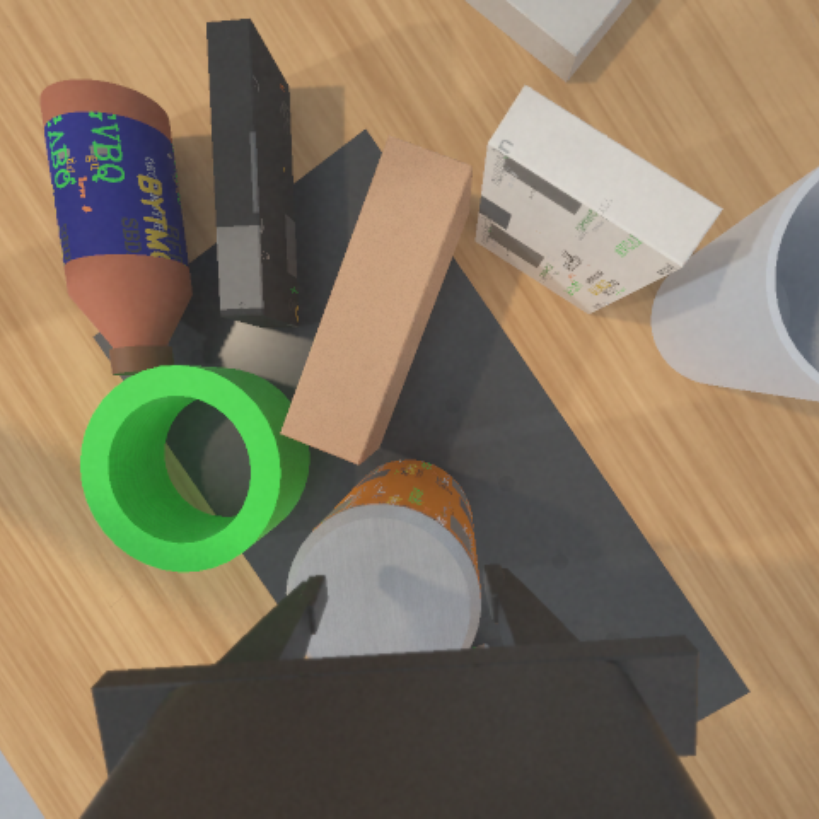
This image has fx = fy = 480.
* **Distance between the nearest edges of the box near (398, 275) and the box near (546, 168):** 0.3 inches
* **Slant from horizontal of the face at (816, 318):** 86 degrees
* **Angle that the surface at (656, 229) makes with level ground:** 0 degrees
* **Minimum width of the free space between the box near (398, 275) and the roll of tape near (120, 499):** 0.3 inches
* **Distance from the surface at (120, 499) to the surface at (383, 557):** 6.4 inches
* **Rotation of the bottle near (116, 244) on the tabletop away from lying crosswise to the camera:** 84 degrees
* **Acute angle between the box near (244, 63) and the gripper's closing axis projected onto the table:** 88 degrees
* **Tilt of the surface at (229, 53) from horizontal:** 0 degrees
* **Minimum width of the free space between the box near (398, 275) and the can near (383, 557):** 0.4 inches
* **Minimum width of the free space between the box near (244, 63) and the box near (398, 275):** 1.2 inches
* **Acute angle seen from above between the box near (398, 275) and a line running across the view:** 69 degrees
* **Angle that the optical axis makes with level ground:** 83 degrees
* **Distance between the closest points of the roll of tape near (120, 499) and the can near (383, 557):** 1.2 inches
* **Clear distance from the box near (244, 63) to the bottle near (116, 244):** 1.2 inches
